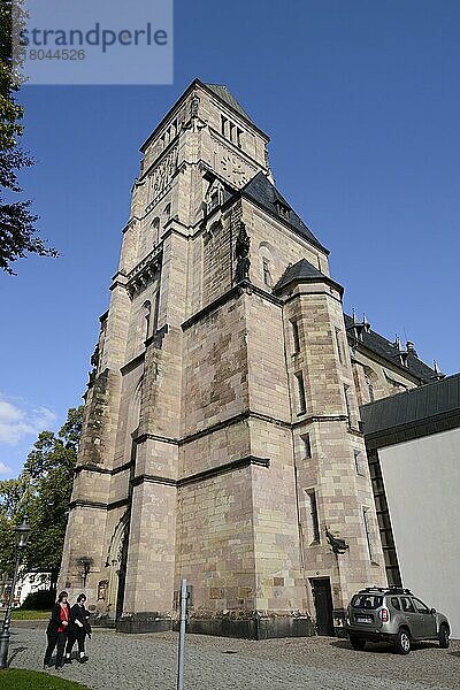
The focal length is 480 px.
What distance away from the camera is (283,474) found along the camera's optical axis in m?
16.9

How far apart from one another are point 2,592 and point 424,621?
5232 centimetres

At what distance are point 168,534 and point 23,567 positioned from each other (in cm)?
1840

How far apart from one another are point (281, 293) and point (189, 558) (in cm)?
1129

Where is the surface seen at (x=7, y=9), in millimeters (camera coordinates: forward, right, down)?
(10148, -4672, -7039)

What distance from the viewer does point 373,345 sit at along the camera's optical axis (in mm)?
31828

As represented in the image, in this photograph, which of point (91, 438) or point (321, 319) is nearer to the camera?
point (321, 319)

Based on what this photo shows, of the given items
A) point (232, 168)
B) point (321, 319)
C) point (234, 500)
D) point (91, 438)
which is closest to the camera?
point (234, 500)

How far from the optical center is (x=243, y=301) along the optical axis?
19375 mm

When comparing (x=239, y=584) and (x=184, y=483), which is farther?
(x=184, y=483)

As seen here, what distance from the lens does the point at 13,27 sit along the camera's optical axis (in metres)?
10.3

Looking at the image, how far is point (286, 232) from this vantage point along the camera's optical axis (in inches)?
972

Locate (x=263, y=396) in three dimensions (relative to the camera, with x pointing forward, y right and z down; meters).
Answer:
(17.91, 1.26, 1.90)

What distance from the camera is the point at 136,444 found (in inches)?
831

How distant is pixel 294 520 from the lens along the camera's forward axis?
16.4 m

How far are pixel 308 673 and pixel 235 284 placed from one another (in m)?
14.9

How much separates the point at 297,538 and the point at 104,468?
11128 millimetres

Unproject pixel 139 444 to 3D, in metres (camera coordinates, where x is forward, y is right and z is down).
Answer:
(19.53, -3.65, 4.02)

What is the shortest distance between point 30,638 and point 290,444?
10171 mm

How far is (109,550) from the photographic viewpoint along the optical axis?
828 inches

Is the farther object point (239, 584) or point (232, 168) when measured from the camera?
point (232, 168)

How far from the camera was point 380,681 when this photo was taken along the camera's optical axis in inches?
311

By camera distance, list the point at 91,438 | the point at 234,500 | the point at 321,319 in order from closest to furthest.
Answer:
the point at 234,500
the point at 321,319
the point at 91,438
